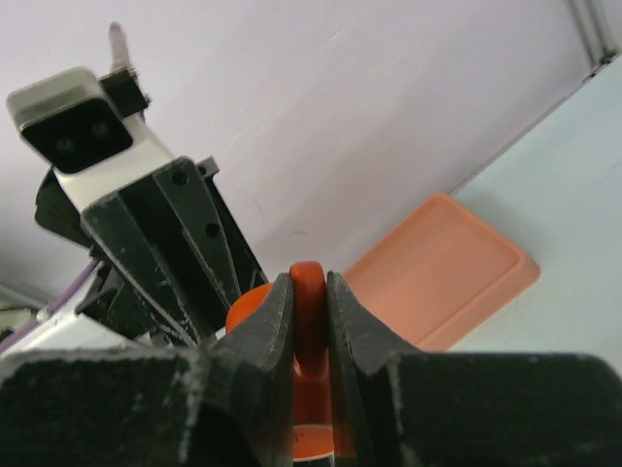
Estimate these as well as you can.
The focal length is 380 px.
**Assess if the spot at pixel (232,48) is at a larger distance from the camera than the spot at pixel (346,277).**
nope

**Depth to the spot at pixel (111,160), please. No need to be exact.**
Around 22 cm.

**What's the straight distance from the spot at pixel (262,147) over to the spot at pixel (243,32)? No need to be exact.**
Around 17 cm, point to point.

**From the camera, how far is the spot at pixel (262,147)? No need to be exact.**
Its depth is about 64 cm.

